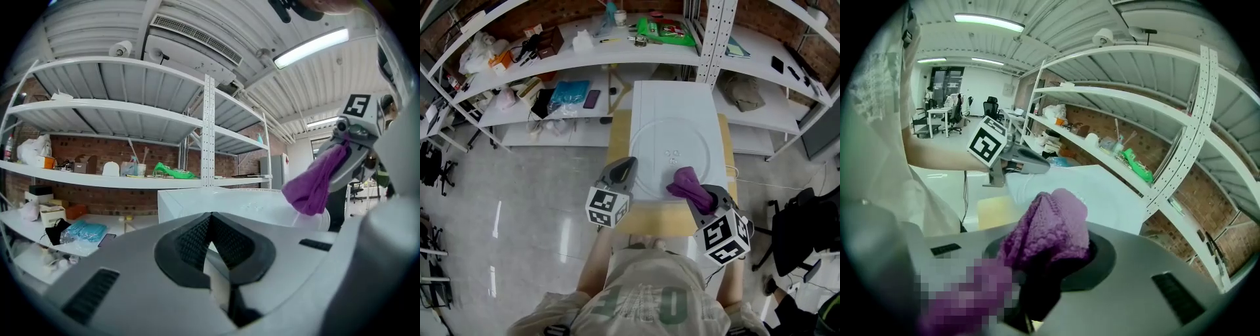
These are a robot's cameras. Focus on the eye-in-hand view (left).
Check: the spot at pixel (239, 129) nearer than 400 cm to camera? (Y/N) Y.
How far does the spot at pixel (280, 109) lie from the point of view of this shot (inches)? 90.4 in.
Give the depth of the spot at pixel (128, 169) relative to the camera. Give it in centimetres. 56.9 cm.
